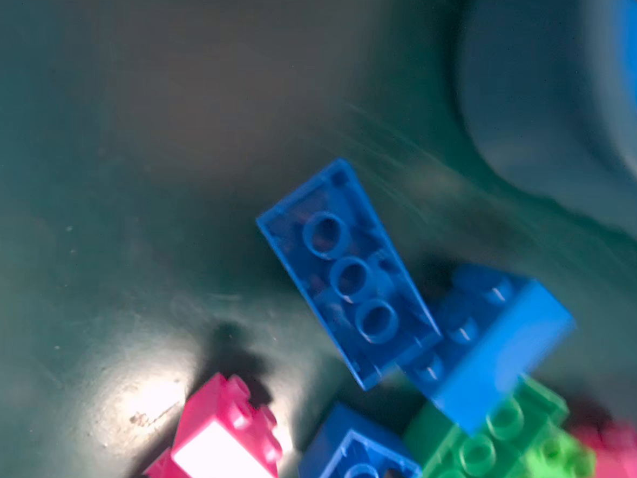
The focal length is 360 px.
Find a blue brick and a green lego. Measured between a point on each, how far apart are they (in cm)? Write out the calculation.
Blue brick: pixel (324, 231), depth: about 11.8 cm
Green lego: pixel (468, 464), depth: about 13.6 cm
Gap across the image: about 9.8 cm
Depth gap = 13.6 - 11.8 = 1.8 cm
Straight-line distance = sqrt(gap across the image^2 + depth gap^2) = sqrt(9.8^2 + 1.8^2) = 10.0 cm
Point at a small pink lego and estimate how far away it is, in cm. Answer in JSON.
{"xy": [226, 450], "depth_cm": 11.7}
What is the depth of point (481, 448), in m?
0.14
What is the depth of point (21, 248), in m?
0.13
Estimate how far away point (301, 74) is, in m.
0.12
